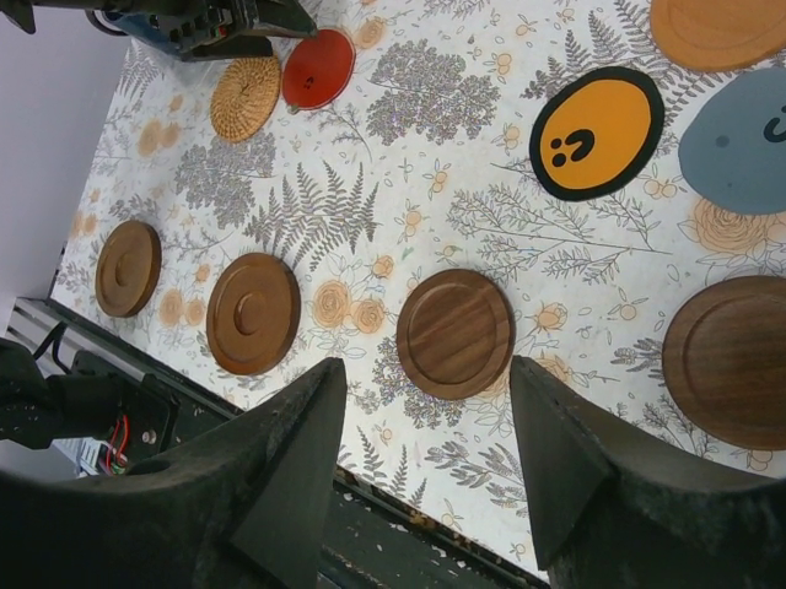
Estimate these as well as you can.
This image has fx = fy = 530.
Give the straight-line distance between the red coaster @ (318, 68) and the tool tip.
around 42.1 cm
Which side of the fingers is the orange black-rimmed coaster @ (599, 122) on, and how far over?
right by 10.9 cm
Would you say the grey-blue coaster @ (781, 134) is less than 19 cm from the gripper's fingertips? Reply YES or NO.
NO
gripper to the dark wooden coaster @ (763, 346): go left or go right?
right
Depth of the orange black-rimmed coaster @ (599, 122) from the viewer?
around 34.0 cm
how far in front of the tool tip is the dark wooden coaster @ (763, 346), along the approach
around 7.5 cm
